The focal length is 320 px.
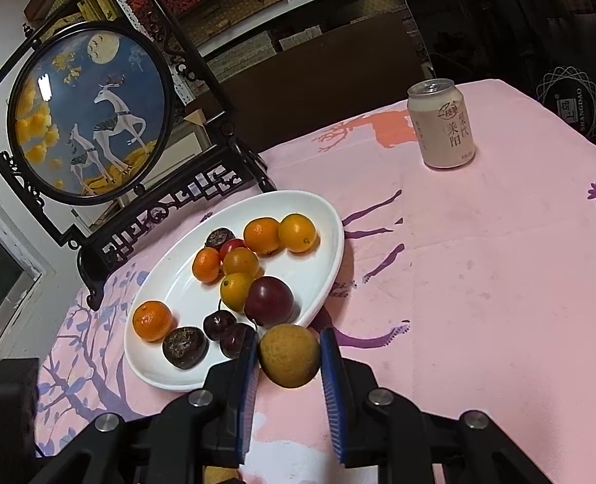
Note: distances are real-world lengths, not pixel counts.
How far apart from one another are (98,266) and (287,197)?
410 millimetres

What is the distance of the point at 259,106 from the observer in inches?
43.89

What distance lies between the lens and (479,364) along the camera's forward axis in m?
0.159

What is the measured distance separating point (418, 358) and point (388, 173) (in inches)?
9.42

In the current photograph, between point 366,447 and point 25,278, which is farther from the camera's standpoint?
point 25,278

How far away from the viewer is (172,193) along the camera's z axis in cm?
49.3

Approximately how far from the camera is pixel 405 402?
0.073 meters

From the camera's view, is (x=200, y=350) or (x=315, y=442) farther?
(x=200, y=350)

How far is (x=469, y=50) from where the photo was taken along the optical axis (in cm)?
86.1

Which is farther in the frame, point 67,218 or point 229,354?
point 67,218

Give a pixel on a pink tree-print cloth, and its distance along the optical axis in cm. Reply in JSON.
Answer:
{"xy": [527, 292], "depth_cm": 17.3}

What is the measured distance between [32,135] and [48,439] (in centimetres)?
47.1

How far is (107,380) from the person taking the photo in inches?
12.08

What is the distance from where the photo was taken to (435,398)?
15.9 centimetres

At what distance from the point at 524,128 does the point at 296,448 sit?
1.357ft

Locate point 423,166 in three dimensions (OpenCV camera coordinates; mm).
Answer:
(145, -88, 340)

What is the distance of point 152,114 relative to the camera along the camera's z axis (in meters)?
0.426

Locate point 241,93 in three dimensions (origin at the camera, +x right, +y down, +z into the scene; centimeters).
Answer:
(-21.0, -56.3, 109.5)
